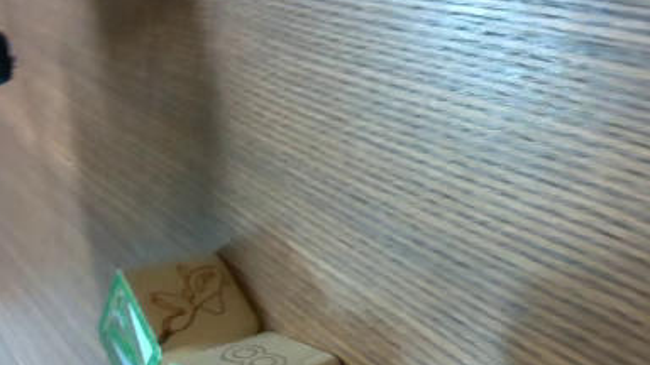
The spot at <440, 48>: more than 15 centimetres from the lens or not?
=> no
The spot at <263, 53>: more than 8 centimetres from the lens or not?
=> yes
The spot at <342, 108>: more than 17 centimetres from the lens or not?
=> no
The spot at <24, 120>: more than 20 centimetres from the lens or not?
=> yes
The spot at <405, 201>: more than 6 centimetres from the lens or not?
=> yes
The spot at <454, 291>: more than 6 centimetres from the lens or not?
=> yes
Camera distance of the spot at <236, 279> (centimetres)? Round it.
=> I'd estimate 16 centimetres.
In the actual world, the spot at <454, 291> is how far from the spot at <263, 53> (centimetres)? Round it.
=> Around 8 centimetres, point to point.
